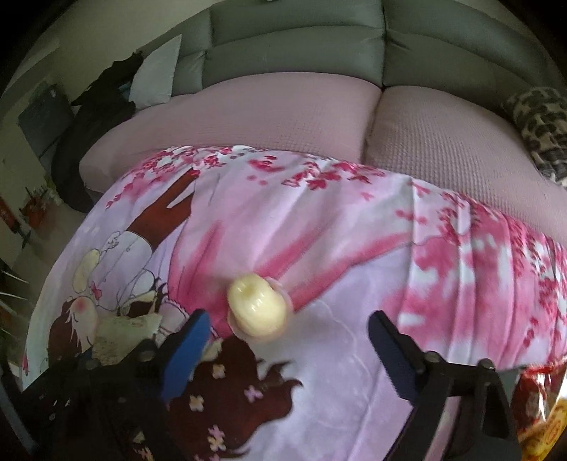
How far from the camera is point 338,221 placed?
0.175m

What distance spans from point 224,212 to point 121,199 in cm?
20.6

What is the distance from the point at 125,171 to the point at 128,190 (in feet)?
1.152

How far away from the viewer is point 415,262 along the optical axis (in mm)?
146

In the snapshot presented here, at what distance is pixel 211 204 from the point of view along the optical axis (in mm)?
206

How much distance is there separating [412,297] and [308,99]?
0.441m

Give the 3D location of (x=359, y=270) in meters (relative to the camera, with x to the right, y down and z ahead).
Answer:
(0.052, 0.014, 0.151)

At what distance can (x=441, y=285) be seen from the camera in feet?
0.435

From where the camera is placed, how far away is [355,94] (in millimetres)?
425

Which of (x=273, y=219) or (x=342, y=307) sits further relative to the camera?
(x=273, y=219)

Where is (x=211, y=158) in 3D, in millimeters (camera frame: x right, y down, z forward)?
(-102, -124, 262)

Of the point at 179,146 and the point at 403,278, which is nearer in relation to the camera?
the point at 403,278

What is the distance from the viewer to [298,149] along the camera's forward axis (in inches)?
11.37

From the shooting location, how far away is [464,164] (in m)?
0.210

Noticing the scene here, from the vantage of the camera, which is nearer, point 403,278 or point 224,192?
point 403,278

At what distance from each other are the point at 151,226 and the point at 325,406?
0.752 ft

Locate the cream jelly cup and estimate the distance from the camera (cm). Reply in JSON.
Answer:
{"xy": [258, 307], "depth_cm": 12.1}

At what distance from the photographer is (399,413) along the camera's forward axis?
0.093 meters
